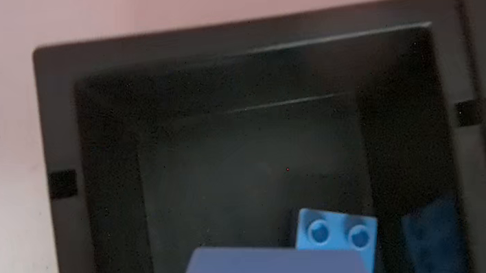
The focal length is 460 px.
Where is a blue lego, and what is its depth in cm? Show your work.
Location: (329, 230)
Edge pixels: (295, 237), (374, 247)
Apparent size = sqrt((374 - 295)^2 + (247 - 237)^2) = 80 px
Physical size: about 3.2 cm
Distance from the camera = focal length * physical size / apparent size = 460 * 3.2 / 80 = 18.4 cm
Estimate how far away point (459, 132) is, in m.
0.133
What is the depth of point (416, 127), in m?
0.153
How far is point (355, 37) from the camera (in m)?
0.132
